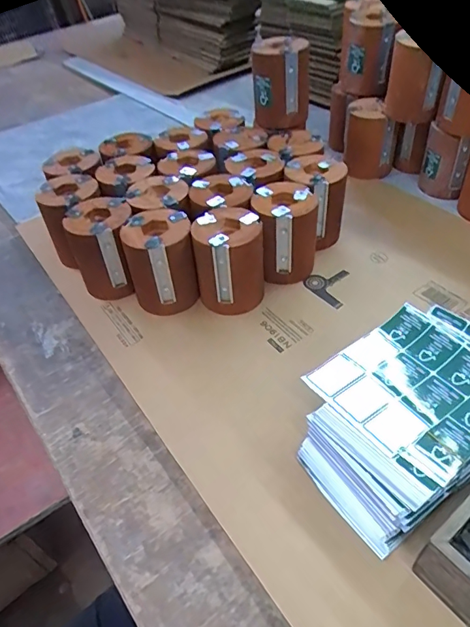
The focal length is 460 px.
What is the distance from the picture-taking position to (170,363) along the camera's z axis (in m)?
0.51

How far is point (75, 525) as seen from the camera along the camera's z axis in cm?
99.3

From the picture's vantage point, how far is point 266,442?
17.54 inches

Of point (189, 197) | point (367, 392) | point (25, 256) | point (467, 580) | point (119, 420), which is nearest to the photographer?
point (467, 580)

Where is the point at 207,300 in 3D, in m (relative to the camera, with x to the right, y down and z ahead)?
(-0.033, -0.016, 0.559)

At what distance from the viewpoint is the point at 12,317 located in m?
0.59

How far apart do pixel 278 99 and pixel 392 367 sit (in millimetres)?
453

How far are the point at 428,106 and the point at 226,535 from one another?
0.62 m

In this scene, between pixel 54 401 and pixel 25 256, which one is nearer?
pixel 54 401

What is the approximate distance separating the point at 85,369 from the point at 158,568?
0.780 feet

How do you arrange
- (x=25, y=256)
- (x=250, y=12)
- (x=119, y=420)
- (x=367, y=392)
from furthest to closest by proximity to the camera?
1. (x=250, y=12)
2. (x=25, y=256)
3. (x=119, y=420)
4. (x=367, y=392)

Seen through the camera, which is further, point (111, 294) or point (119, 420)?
point (111, 294)

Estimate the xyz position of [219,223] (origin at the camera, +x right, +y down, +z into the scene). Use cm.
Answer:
(-1.8, -10.4, 53.7)

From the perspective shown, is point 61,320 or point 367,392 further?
point 61,320

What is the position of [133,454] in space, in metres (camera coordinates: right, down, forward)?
(-0.098, 0.136, 0.446)

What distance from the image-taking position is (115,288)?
573 millimetres

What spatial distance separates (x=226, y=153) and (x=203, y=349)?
0.980ft

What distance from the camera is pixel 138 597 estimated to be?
1.171ft

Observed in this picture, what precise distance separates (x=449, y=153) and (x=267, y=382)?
0.44 m

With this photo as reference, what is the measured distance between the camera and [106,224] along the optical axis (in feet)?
1.75

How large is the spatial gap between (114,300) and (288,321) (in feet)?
0.72

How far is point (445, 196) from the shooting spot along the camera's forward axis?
0.70 meters

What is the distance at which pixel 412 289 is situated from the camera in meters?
0.56
